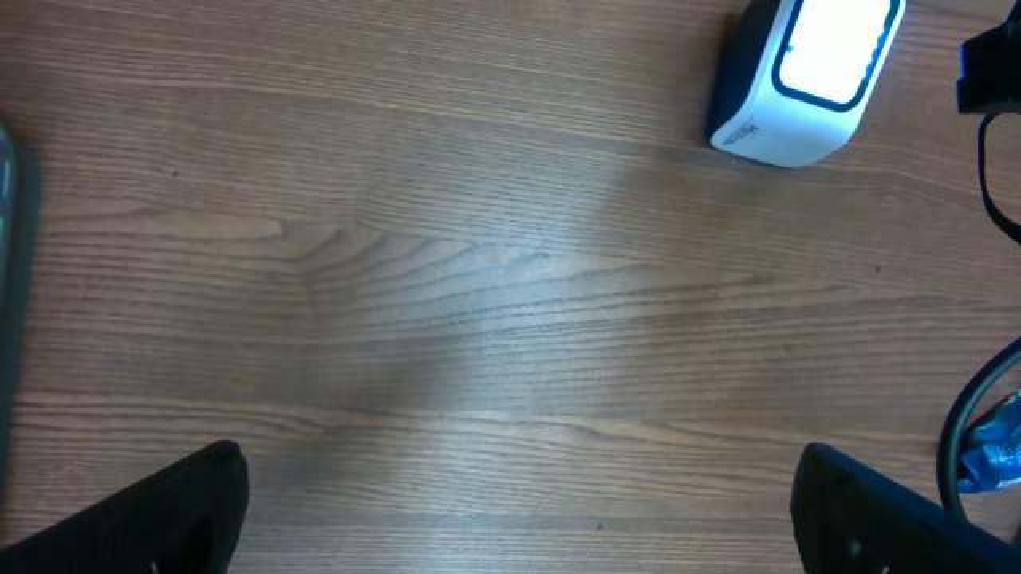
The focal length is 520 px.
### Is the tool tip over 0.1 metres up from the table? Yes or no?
yes

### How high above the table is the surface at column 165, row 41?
0.00 metres

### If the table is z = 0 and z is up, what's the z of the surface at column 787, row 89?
0.07 metres

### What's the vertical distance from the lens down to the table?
0.37 metres

